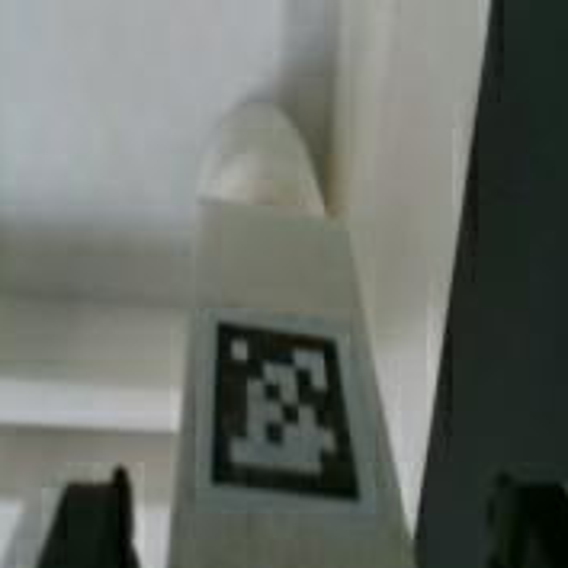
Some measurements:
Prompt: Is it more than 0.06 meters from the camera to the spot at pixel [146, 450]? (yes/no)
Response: yes

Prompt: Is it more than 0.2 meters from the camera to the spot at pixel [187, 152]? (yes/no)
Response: no

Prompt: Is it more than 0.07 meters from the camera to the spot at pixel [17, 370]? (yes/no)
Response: yes

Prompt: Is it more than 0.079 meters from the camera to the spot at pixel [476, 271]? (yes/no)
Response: yes

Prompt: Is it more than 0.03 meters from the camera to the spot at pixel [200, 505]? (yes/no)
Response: yes

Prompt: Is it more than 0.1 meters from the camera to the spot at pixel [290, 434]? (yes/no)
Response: no

